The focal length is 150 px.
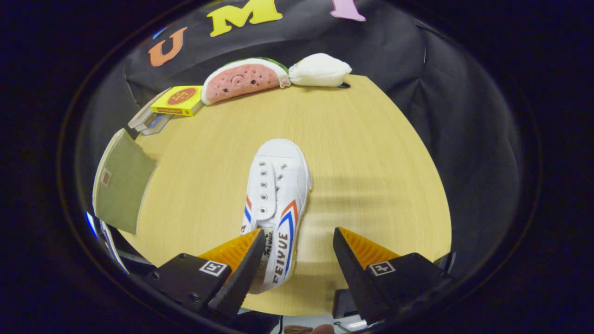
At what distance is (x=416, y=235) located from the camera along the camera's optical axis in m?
0.142

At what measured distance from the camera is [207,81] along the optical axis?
12.67 inches

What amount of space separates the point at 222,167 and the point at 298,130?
16.8cm

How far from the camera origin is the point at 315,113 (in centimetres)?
31.5

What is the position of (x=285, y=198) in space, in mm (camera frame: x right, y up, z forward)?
(-17, -36, 160)

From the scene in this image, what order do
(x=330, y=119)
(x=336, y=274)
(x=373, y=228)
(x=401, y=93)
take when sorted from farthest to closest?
(x=401, y=93), (x=330, y=119), (x=373, y=228), (x=336, y=274)

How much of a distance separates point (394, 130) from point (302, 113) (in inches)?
8.22

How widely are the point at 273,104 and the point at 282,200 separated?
32.1 cm

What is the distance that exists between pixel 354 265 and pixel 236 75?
525mm

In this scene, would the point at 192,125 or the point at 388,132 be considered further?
the point at 192,125

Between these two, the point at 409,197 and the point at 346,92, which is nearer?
the point at 409,197

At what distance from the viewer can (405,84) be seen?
547mm

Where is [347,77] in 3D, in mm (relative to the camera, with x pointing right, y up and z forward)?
(185, 424, 462)

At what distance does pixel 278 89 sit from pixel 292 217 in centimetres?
46.0

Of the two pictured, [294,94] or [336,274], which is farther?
[294,94]

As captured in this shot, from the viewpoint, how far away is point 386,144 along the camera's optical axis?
0.797 feet

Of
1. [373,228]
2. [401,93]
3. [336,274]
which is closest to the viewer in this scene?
[336,274]

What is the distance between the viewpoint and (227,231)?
0.182 meters

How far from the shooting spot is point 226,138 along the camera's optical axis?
0.303m

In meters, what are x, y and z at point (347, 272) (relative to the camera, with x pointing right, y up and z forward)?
(0.035, -0.091, 0.084)

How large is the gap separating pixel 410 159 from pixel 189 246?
42.7 cm

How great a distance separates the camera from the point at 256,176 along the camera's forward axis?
0.174 metres

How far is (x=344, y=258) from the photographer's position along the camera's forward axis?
10.0 cm
